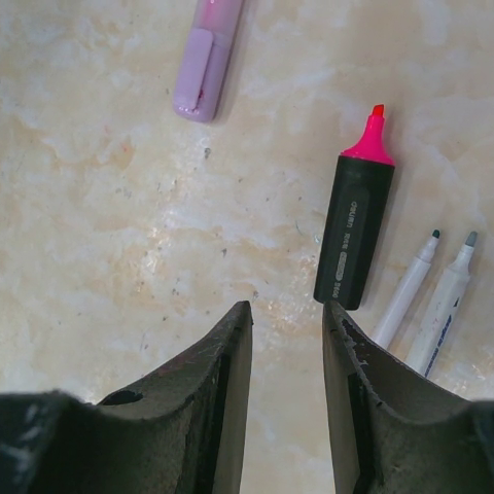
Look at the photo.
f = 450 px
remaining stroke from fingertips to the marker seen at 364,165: 8.4 cm
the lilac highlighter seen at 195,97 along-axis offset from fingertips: 13.0 cm
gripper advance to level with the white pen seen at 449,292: 3.9 cm
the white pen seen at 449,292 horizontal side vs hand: right
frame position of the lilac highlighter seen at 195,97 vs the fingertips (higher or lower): higher
